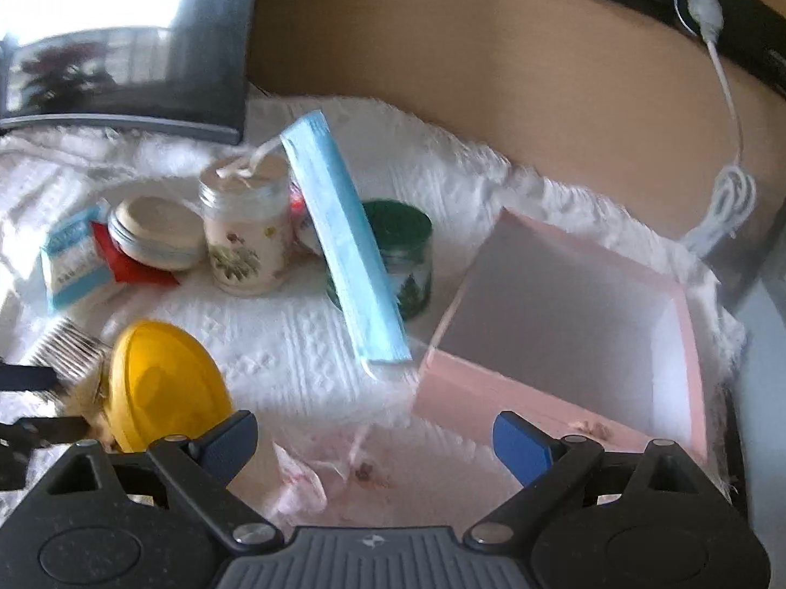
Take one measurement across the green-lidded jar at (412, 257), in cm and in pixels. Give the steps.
True size ≈ 8.1 cm
Edges: (392, 200), (428, 303)
Size in pixels = √((428 − 392)² + (303 − 200)²) = 109 px
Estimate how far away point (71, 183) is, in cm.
34.7
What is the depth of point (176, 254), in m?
0.300
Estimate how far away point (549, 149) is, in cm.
37.1
